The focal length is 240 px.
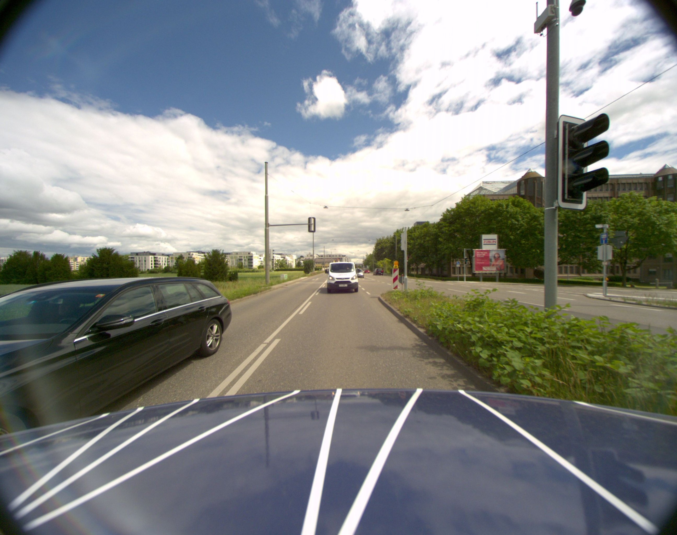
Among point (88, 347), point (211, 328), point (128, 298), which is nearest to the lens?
point (88, 347)

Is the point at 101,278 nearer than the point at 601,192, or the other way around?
the point at 101,278

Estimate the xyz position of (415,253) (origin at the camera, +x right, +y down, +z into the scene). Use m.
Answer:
(15.73, -3.54, 49.58)

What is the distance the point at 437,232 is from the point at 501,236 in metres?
10.2

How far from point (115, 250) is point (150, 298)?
43178 mm

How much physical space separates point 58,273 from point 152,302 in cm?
4900

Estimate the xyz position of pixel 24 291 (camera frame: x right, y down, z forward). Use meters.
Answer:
(-30.01, 2.00, 22.61)

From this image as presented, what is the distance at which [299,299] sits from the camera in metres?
13.1

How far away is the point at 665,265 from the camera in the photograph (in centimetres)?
3780

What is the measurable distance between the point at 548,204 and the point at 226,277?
116ft

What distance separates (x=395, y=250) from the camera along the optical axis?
6554cm

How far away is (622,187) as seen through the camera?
176 ft

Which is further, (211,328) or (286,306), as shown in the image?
(286,306)

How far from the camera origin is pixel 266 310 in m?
9.64

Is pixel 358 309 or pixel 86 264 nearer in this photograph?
pixel 358 309

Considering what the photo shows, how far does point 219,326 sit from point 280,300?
824cm

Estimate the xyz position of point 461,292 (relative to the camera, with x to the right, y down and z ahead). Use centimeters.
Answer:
(795, 145, 1546)

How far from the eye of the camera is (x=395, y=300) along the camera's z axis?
370 inches

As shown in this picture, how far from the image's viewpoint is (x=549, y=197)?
12.6ft

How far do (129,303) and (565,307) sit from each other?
45.0ft

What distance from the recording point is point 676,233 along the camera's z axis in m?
26.2

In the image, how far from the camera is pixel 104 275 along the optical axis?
110ft

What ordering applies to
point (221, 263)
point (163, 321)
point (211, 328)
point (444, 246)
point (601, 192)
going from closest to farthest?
point (163, 321) < point (211, 328) < point (221, 263) < point (444, 246) < point (601, 192)
